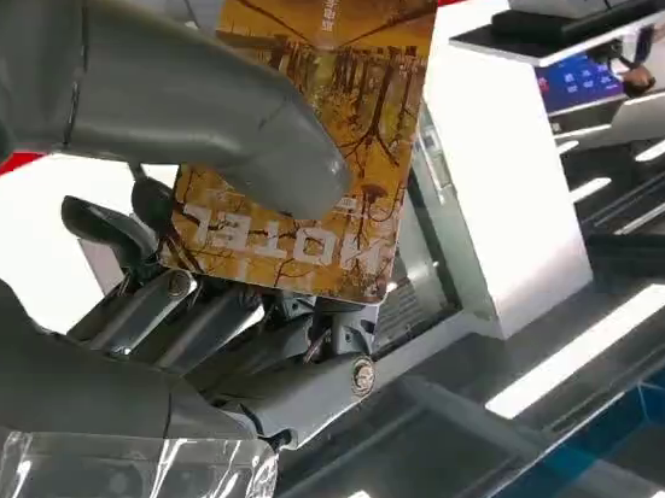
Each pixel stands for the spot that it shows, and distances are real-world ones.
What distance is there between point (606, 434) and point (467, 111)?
2056mm

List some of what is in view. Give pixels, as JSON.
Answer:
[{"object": "card", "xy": [378, 113]}]

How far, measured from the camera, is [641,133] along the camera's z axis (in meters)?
6.53

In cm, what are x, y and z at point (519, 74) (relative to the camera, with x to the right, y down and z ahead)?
(125.8, -117.7, 354.1)

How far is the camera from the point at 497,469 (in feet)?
8.98

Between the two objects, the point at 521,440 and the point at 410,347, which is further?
the point at 410,347

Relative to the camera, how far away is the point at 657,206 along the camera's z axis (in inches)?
193.39

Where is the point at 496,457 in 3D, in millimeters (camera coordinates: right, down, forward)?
(889, 1132, 2799)

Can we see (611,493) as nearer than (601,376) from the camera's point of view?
Yes

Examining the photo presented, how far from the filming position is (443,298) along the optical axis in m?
4.11

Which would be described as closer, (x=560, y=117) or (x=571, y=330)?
(x=571, y=330)

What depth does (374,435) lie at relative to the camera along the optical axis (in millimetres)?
3298

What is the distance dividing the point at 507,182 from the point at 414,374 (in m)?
1.50

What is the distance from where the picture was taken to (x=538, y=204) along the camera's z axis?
3.69 metres

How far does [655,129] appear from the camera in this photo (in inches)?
254.46

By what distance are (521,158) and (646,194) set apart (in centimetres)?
244.3

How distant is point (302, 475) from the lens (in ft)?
10.59

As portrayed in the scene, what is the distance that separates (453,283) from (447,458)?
141.7cm
